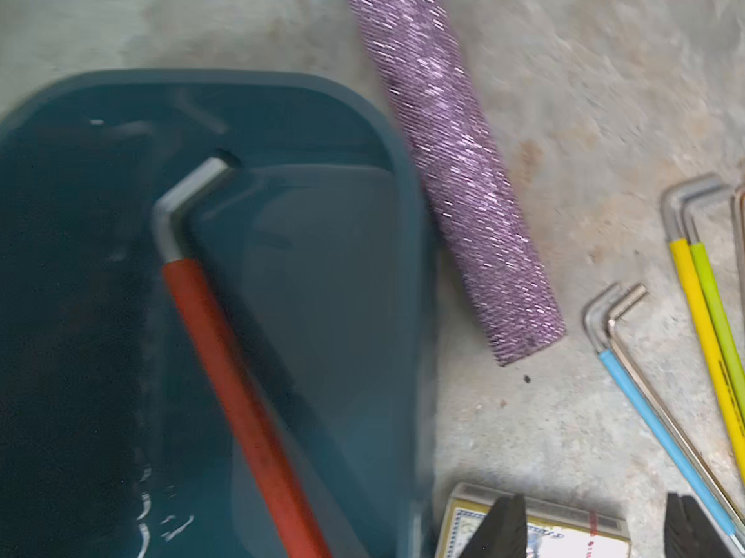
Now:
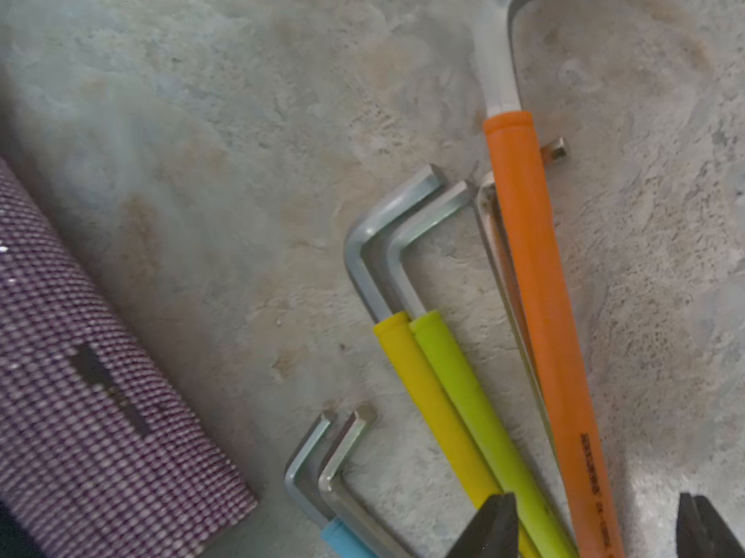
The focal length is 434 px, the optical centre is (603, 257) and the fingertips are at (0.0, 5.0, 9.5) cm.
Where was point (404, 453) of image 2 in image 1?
[656, 318]
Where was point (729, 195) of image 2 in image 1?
out of view
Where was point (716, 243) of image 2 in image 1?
out of view
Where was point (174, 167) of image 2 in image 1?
[563, 134]
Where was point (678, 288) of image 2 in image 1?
out of view
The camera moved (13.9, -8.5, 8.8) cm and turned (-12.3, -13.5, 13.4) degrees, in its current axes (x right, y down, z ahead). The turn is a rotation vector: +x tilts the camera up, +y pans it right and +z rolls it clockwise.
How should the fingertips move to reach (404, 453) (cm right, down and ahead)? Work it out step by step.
Match in image 1: (656, 318)
Lens distortion: small
Corrected for the turn = (656, 318) rotated by (12.3, 13.5, -13.4) degrees = (766, 198)
Parallax in x = 766 - 404 = 362 px
Pixels from centre = 766 - 603 = 163 px
Depth = (focal length · move right - pixels from centre · move ahead) / parallax = (434 · 13.9 - 163 · 8.8) / 362 = (6032.6 - 1434.4) / 362 = 4598.2 / 362 = 12.7 cm
Right of the camera ≈ -5.8 cm
Down from the camera ≈ 5.4 cm
Offset = (right, down, depth) - fingertips = (-5.8, 5.4, 12.7) - (0.0, 5.0, 9.5) = (-5.8, 0.4, 3.2) cm
Between the fingers? no
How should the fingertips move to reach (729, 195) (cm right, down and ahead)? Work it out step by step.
Match in image 1: out of view, so can't triangulate
Depth ≈ 10.2 cm
Right of the camera = (x - centre x) · depth / focal length = (729 - 603) · 10.2 / 434 = 3.0 cm
Down from the camera = (y - centre y) · depth / focal length = (195 - 257) · 10.2 / 434 = -1.5 cm
Offset = (right, down, depth) - fingertips = (3.0, -1.5, 10.2) - (0.0, 5.0, 9.5) = (3.0, -6.5, 0.7) cm
Between the fingers? no
